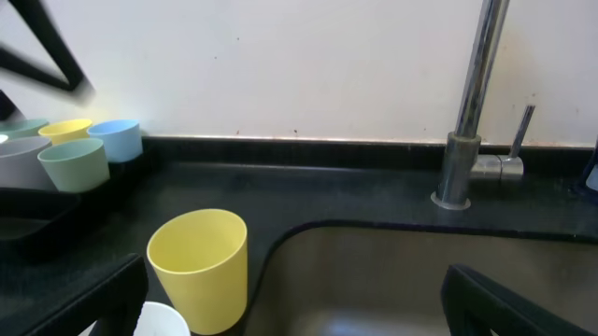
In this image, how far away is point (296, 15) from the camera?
16.86 inches

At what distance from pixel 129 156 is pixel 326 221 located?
1.089 ft

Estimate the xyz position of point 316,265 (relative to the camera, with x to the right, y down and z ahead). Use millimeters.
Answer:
(20, 102, 329)

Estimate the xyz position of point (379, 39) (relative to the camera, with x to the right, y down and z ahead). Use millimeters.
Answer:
(116, -185, 428)

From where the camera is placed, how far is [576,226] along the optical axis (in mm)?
352

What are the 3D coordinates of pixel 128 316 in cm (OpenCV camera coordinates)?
(-5.0, 4.3, 8.9)

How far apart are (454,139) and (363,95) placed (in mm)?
149

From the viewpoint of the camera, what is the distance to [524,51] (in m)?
0.414

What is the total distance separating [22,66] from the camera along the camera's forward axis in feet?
0.533

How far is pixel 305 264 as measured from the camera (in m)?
0.331

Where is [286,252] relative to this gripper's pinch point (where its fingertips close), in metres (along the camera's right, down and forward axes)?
(-0.013, 0.057, 0.247)

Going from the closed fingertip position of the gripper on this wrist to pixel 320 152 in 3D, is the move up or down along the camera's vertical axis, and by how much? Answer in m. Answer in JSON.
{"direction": "up", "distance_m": 0.065}

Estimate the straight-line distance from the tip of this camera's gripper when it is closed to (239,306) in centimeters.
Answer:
17.9

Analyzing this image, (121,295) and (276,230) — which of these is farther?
(276,230)

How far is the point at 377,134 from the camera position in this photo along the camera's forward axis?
1.608 feet

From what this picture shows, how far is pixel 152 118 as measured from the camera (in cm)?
53.5

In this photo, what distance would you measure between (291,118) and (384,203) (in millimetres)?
202

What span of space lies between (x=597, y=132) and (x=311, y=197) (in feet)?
1.413

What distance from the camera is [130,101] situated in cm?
52.6

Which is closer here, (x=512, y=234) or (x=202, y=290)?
(x=202, y=290)

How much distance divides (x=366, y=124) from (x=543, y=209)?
256 mm

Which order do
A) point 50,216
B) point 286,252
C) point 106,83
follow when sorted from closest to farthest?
1. point 286,252
2. point 50,216
3. point 106,83

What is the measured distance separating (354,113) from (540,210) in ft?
0.905

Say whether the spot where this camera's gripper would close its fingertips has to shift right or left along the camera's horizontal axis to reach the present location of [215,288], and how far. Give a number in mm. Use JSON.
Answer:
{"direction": "left", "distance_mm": 60}

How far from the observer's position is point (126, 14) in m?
0.461

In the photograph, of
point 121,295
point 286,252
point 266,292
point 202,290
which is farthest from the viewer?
point 286,252

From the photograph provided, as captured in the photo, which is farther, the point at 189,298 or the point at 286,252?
the point at 286,252
